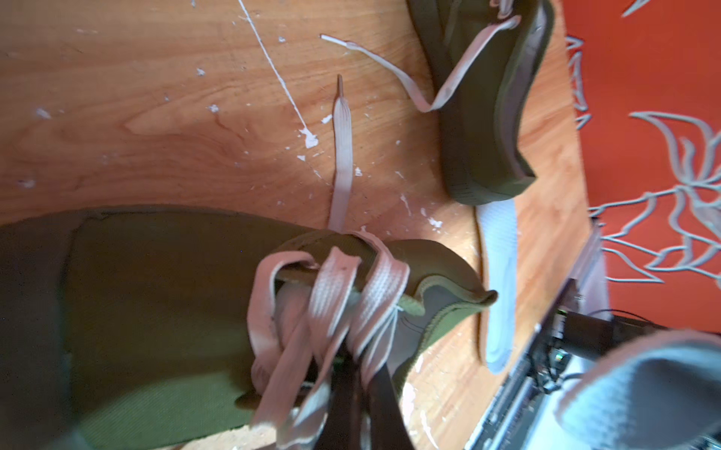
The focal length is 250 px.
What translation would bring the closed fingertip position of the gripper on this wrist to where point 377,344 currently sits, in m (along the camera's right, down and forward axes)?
(0.004, -0.012, -0.014)

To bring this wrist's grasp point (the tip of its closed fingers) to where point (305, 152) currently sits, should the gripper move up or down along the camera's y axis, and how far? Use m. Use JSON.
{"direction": "up", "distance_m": 0.093}

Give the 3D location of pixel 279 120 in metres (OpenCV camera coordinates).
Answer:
(-0.056, -0.059, 0.164)

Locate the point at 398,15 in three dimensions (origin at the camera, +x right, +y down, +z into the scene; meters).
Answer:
(0.029, -0.168, 0.223)

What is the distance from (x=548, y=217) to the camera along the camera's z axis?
41.2 centimetres

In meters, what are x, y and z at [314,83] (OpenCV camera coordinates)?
(-0.036, -0.089, 0.178)

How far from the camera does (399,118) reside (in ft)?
0.73

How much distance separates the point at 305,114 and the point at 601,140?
65.7cm

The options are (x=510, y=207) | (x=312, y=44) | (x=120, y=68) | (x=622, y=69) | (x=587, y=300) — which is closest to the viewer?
(x=120, y=68)

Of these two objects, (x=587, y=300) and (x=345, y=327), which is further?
(x=587, y=300)

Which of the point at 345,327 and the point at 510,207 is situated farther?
the point at 510,207

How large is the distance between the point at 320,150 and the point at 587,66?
2.048ft

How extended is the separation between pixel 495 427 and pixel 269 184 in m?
0.39

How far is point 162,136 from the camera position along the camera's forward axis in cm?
13.0

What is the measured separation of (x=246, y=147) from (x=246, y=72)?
0.04 meters

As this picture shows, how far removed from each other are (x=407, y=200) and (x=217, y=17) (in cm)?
17.6

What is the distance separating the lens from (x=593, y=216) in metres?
0.60

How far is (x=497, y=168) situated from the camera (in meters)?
0.21

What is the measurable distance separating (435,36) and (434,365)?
0.934 ft

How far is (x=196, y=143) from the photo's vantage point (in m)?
0.14

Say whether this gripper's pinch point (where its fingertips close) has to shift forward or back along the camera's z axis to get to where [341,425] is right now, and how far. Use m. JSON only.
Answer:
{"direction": "back", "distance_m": 0.033}

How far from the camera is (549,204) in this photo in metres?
0.41

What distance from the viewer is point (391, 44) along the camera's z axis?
21.8 cm

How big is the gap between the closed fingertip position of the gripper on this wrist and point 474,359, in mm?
256

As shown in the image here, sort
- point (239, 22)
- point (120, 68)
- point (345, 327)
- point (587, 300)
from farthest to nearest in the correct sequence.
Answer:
point (587, 300)
point (239, 22)
point (120, 68)
point (345, 327)

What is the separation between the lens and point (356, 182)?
19.9cm

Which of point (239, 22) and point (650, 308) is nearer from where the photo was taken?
point (239, 22)
